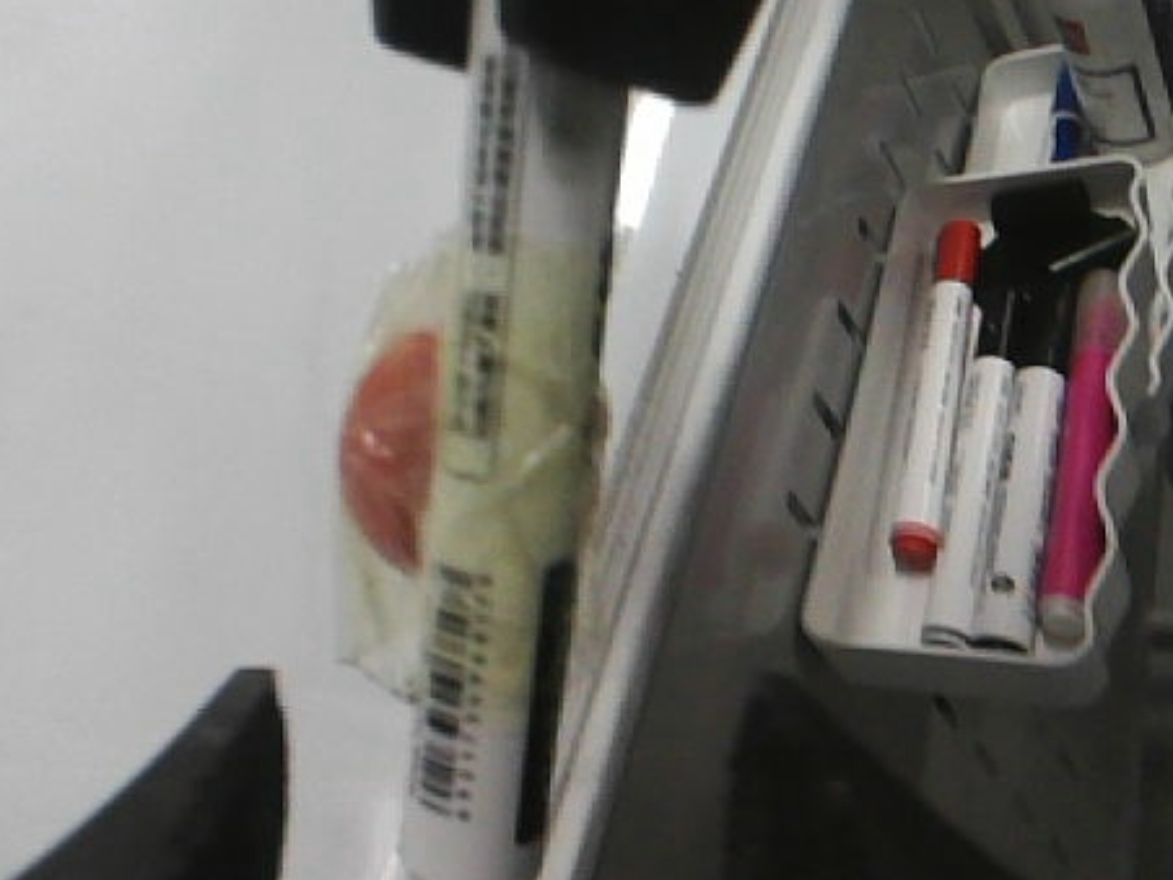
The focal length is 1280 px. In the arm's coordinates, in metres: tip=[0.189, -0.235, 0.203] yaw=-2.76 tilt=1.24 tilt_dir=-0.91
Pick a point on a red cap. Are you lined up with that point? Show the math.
Red cap: pixel (961, 234)
Going straight down, the gripper lands at: (510, 765)
Gap right in the picture ≈ 0.022 m
Gap up in the picture ≈ 0.320 m
Picture right, in the arm's axes = (cos(yaw), sin(yaw)) = (cos(-2.76), sin(-2.76)) = (-0.928, -0.372)
Picture up, in the arm's axes = (-sin(yaw), cos(yaw)) = (0.372, -0.928)
Move = gap right × picture right + gap up × picture up = 0.022 × (-0.928, -0.372) + 0.320 × (0.372, -0.928) = (0.099, -0.305) m
Target = tip + move = (0.189, -0.235) + (0.099, -0.305) = (0.288, -0.540) m
Distance to move = √(0.099² + (-0.305)²) = 0.321 m
Lined up (within 0.02 m)? 0.321 ≥ 0.02, so no
